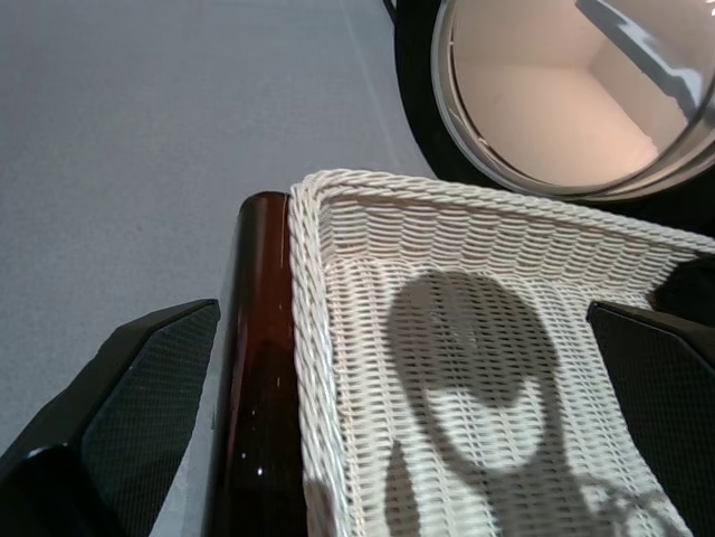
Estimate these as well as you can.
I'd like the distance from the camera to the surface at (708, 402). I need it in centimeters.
Looks like 7.3 cm.
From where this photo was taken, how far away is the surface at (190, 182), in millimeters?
I'd say 773 mm.
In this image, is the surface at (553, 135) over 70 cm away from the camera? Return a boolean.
False
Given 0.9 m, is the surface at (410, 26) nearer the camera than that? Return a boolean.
True
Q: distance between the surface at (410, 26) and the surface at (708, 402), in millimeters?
Just about 504 mm.
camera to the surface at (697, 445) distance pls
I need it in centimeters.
7.5 cm, roughly.
